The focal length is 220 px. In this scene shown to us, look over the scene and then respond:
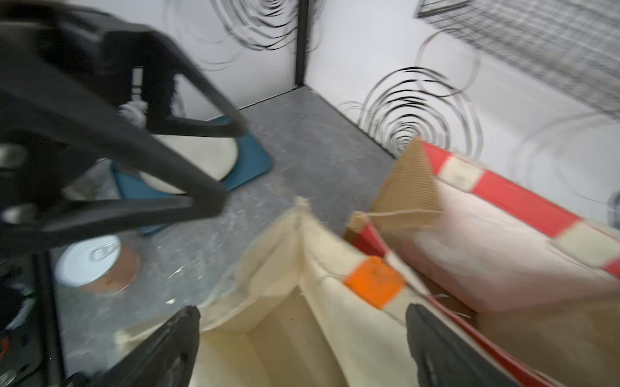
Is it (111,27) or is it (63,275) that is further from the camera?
(63,275)

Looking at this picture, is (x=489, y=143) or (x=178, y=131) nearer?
(x=178, y=131)

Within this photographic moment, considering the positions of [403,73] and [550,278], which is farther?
[403,73]

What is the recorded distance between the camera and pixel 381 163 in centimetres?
56.7

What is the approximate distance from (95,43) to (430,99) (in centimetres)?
56.8

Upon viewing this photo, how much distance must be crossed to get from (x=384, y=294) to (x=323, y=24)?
71.6 cm

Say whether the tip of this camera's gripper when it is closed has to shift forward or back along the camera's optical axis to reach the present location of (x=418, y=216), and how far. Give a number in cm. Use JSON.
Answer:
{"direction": "forward", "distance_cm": 11.2}

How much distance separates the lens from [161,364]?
70 mm

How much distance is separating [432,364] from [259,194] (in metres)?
0.429

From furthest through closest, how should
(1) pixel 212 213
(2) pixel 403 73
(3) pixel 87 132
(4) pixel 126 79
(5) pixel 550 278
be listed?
(2) pixel 403 73 > (5) pixel 550 278 > (4) pixel 126 79 > (1) pixel 212 213 > (3) pixel 87 132

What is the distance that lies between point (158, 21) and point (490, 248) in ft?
2.306

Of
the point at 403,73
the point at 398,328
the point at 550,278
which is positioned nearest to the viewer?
the point at 398,328

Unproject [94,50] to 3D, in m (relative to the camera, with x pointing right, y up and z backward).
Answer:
(-0.098, 0.062, -0.102)

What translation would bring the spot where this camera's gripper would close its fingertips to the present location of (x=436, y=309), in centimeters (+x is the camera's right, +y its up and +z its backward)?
(10.0, -3.3, -7.0)

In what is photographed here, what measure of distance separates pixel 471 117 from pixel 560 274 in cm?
31.7

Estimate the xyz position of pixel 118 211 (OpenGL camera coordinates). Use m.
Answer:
(-0.073, -0.007, -0.085)

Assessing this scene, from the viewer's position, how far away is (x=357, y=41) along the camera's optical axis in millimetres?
576

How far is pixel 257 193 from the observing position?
480 millimetres

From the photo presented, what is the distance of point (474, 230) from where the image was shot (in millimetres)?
272

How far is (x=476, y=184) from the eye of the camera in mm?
250

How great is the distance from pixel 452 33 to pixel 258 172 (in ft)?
1.536

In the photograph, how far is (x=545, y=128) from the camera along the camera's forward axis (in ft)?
1.204

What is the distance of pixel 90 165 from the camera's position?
4.84 inches

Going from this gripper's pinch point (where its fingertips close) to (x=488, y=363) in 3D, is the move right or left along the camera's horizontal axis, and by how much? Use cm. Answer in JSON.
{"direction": "right", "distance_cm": 5.3}

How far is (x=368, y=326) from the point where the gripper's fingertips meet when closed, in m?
0.108

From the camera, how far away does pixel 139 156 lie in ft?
0.245

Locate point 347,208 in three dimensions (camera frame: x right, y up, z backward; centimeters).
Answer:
(9.5, -3.4, -47.9)
